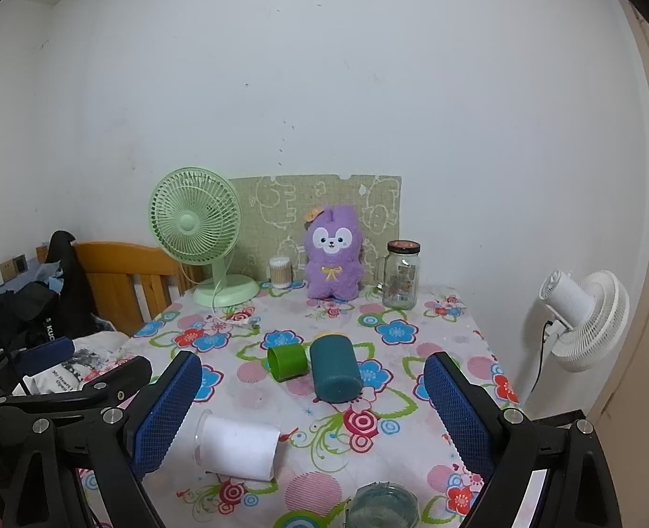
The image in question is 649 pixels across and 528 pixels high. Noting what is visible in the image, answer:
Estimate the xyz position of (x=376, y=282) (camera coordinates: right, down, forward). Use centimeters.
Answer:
(14.0, 5.0, 77.3)

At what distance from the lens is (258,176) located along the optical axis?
28.60 inches

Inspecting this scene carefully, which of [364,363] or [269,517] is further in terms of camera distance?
[364,363]

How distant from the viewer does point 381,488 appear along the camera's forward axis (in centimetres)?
17.9

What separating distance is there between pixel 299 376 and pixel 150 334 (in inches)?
13.75

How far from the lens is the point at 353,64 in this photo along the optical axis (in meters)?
0.604

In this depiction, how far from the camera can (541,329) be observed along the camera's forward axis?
750mm

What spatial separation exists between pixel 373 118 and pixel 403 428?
0.656 meters

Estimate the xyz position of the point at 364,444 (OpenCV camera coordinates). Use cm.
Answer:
(5.0, 21.5, 29.7)

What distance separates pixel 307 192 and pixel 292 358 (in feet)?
1.483

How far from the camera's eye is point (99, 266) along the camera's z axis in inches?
32.93

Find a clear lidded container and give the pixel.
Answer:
[377, 523]

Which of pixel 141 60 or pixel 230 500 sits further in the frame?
pixel 141 60

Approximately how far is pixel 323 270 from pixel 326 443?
0.419 meters

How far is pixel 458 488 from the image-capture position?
218 mm

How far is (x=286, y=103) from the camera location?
0.655 meters

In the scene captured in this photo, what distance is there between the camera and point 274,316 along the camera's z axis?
614 mm

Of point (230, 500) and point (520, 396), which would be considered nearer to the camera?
point (230, 500)
